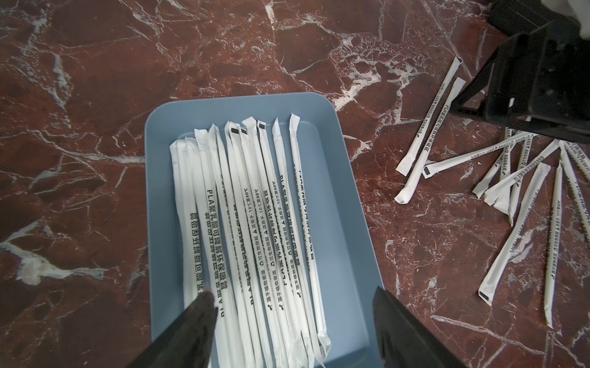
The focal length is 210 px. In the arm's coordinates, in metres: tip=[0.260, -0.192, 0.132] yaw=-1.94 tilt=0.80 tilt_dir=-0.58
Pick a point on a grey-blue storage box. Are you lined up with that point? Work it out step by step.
Grey-blue storage box: pixel (345, 253)
Where the gripper would land if it went straight down: (270, 276)
Error right in the image ≈ 0.080 m
Error up in the image ≈ 0.018 m
Image right, in the arm's axes = (cos(yaw), sin(yaw)) = (cos(-1.94), sin(-1.94)) = (-0.361, -0.933)
Image up, in the arm's axes = (-sin(yaw), cos(yaw)) = (0.933, -0.361)
Move = error right × image right + error up × image up = 0.080 × (-0.361, -0.933) + 0.018 × (0.933, -0.361) = (-0.012, -0.081) m
New position = tip + move = (0.260, -0.192) + (-0.012, -0.081) = (0.248, -0.273) m
Distance to move = √((-0.012)² + (-0.081)²) = 0.082 m
Lined up (within 0.02 m)? 0.082 ≥ 0.02, so no
